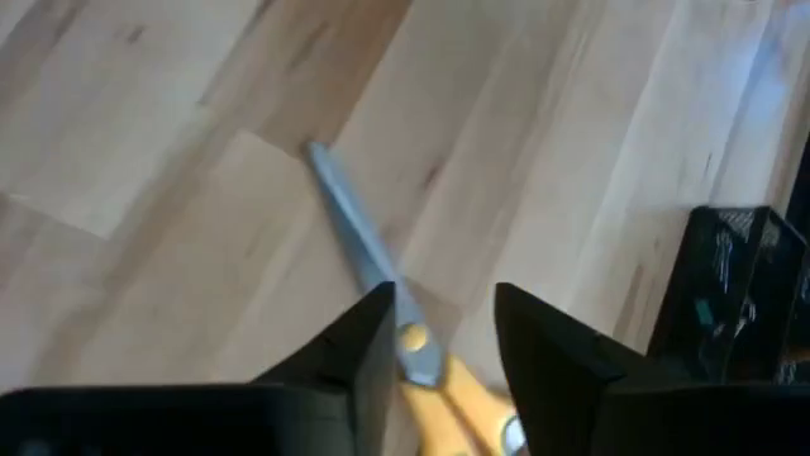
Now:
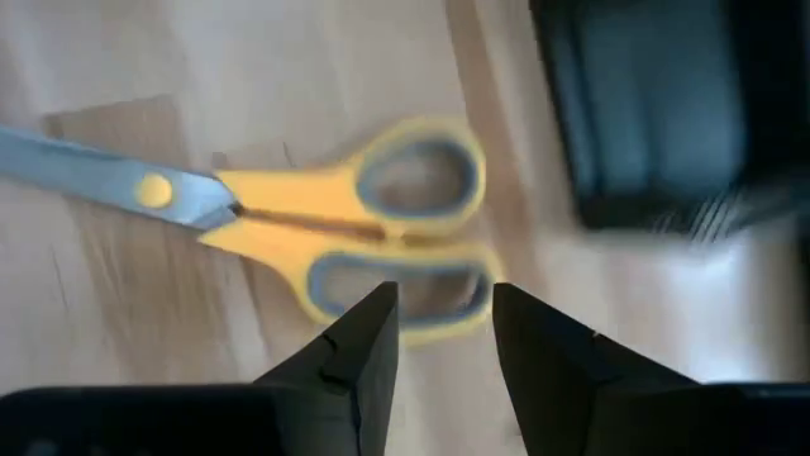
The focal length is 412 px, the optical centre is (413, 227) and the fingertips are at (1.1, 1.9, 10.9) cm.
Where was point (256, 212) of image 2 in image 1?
[449, 395]
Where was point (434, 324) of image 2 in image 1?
out of view
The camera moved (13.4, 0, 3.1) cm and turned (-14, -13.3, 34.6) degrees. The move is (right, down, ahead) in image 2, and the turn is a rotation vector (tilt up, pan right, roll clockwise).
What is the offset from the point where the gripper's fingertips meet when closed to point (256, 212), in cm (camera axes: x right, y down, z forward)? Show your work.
Match in image 1: (449, 395)
Lens distortion: small
Without the rotation = (449, 395) rotated by (14, 13.3, -34.6) degrees = (602, 221)
Shift in x = 602 - 256 = 346 px
Pixels from centre = 602 - 413 = 189 px
Depth = (focal length * move right - pixels from centre * move ahead) / shift = (412 * 13.4 - 189 * 3.1) / 346 = (5520.8 - 585.9) / 346 = 4934.9 / 346 = 14.3 cm
Right of the camera = (x - centre x) * depth / focal length = (256 - 413) * 14.3 / 412 = -5.4 cm
Down from the camera = (y - centre y) * depth / focal length = (212 - 227) * 14.3 / 412 = -0.5 cm
Offset = (right, down, depth) - fingertips = (-5.4, -0.5, 14.3) - (1.1, 1.9, 10.9) = (-6.5, -2.4, 3.4) cm
Is that point where the fingertips would close? no
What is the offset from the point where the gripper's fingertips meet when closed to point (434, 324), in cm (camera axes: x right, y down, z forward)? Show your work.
Match in image 1: out of view, so can't triangulate
Depth by eye ~ 15.2 cm
Right of the camera = (x - centre x) * depth / focal length = (434 - 413) * 15.2 / 412 = 0.8 cm
Down from the camera = (y - centre y) * depth / focal length = (324 - 227) * 15.2 / 412 = 3.6 cm
Offset = (right, down, depth) - fingertips = (0.8, 3.6, 15.2) - (1.1, 1.9, 10.9) = (-0.3, 1.7, 4.3) cm
Is that point where the fingertips would close? no
